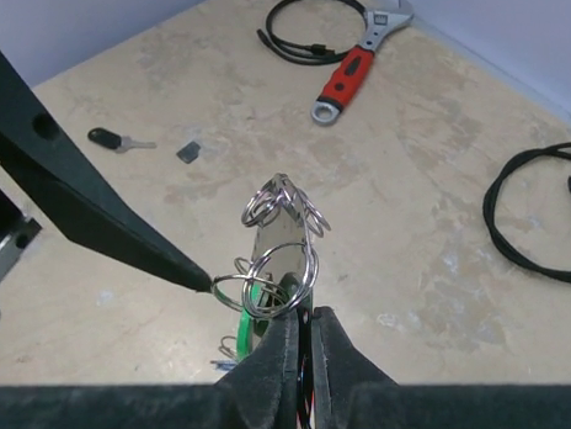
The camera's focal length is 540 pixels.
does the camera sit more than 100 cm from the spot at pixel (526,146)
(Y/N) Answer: N
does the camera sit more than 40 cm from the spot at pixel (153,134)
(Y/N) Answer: Y
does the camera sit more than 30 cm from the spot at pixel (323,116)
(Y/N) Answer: Y
